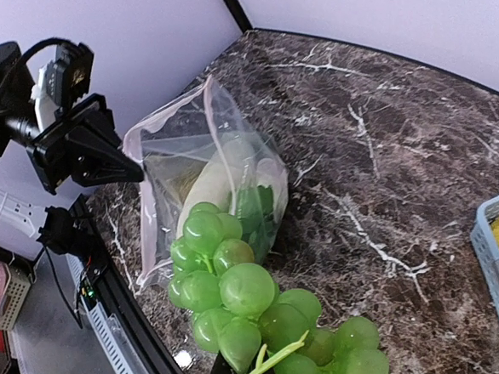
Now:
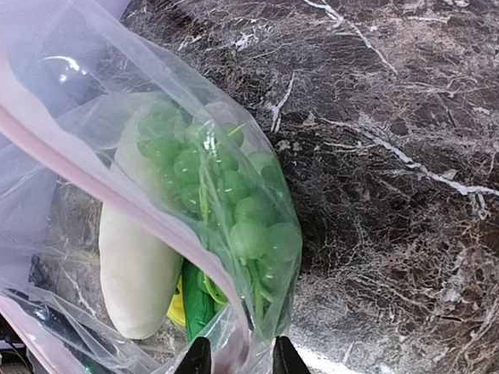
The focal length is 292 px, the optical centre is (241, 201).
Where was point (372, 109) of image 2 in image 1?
[354, 194]
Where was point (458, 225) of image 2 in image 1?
[373, 275]
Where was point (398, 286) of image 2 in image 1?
[326, 295]
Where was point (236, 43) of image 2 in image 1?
[296, 119]
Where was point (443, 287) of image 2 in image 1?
[351, 306]
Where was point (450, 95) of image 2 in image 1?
[403, 203]
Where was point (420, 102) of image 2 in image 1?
[383, 200]
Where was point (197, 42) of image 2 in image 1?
[272, 105]
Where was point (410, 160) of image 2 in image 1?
[361, 230]
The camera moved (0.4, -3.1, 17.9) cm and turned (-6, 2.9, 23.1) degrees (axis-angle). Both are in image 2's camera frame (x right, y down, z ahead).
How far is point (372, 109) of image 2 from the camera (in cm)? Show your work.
Same point in image 1: (354, 194)
Lens distortion: too large to triangulate
Depth ≈ 23.6 cm
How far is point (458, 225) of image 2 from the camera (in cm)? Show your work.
Same point in image 1: (373, 275)
Lens distortion: too large to triangulate
Depth ≈ 18.4 cm
